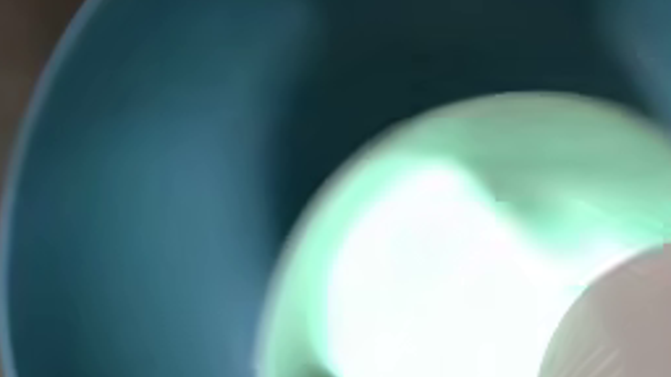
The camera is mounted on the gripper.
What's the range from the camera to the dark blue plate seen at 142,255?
Maybe 20.9cm.

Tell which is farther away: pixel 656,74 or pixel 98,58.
Pixel 656,74 lies farther out.

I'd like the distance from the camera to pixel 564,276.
Somewhere near 22.3cm.

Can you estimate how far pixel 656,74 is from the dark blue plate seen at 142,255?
Somewhere around 14.2cm.

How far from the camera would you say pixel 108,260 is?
Around 20.1cm.

